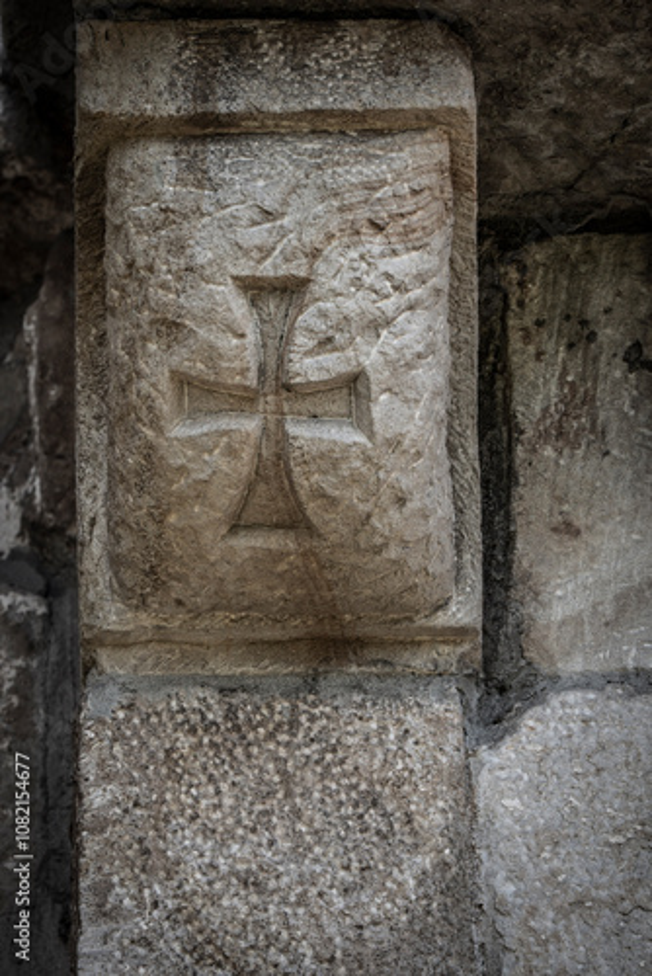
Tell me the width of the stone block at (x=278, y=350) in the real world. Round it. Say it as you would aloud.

Thirty centimetres

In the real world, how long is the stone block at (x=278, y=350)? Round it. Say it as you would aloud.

Fifty centimetres

